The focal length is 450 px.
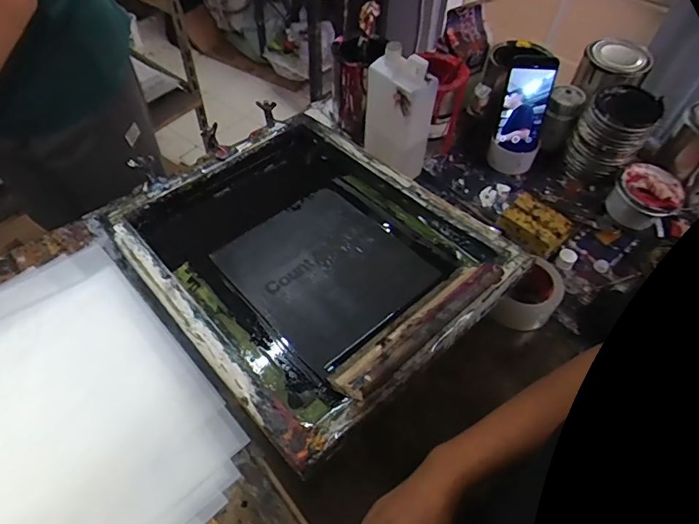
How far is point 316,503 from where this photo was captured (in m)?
0.703

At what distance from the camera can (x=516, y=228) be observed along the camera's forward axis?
2.290ft

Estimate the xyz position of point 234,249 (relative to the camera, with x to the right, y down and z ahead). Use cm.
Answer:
(-17.4, -1.8, 68.1)

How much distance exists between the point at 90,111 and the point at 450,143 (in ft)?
2.167

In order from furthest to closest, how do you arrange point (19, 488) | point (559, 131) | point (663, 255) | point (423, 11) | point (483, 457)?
1. point (423, 11)
2. point (559, 131)
3. point (663, 255)
4. point (19, 488)
5. point (483, 457)

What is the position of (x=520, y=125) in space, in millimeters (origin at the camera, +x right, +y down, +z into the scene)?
(295, -236, 776)

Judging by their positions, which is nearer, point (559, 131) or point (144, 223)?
point (144, 223)

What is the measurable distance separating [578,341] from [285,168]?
56.5cm

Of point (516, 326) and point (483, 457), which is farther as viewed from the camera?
point (516, 326)

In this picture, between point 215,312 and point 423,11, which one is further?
point 423,11

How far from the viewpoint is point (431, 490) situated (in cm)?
43.6

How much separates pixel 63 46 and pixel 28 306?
0.431 metres

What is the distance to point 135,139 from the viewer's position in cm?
90.4

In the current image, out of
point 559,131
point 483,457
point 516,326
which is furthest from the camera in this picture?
point 559,131

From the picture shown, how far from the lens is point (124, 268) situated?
26.84 inches

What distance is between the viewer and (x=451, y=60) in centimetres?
75.8

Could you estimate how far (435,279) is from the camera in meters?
0.634

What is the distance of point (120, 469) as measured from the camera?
0.523 meters

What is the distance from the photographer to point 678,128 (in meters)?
0.731

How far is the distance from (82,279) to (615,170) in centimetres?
87.6

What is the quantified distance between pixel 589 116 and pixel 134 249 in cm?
74.3

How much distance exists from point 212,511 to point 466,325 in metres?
0.365

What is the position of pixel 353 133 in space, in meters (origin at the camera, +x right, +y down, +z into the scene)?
(0.008, -0.254, 0.883)
